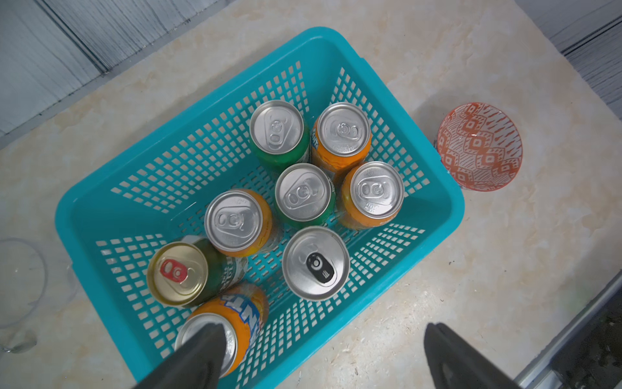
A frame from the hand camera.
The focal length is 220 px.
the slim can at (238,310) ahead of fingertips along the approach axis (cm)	7.8
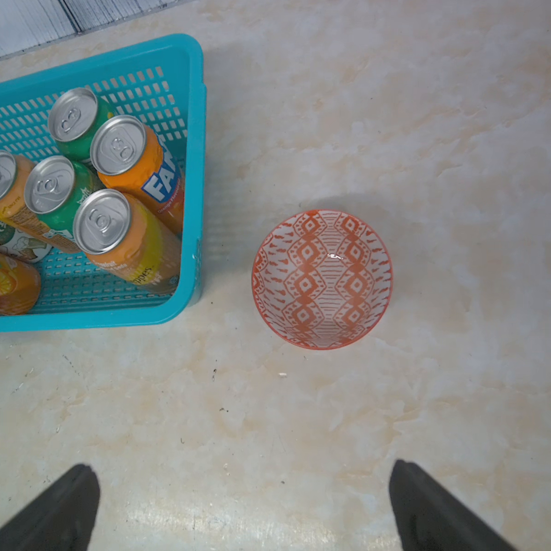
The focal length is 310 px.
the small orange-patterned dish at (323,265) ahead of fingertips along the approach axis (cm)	21.8
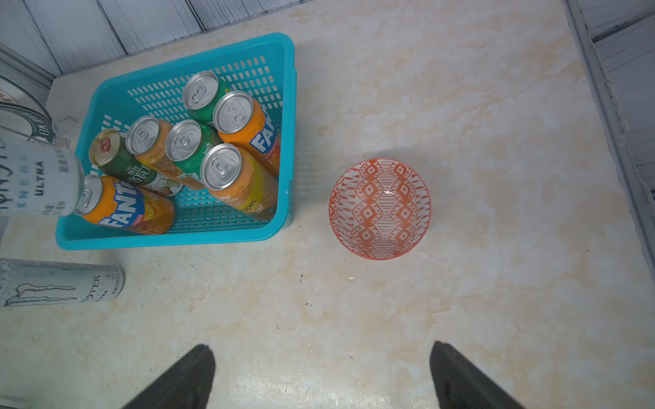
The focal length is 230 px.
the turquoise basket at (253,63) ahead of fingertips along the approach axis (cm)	32.5
